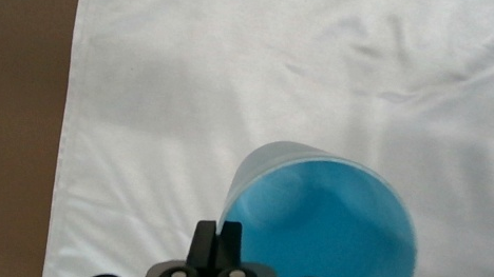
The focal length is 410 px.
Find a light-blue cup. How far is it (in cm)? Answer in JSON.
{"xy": [319, 216], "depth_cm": 23.3}
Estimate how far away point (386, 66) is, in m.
0.350
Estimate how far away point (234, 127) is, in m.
0.375
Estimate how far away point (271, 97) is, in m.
0.365
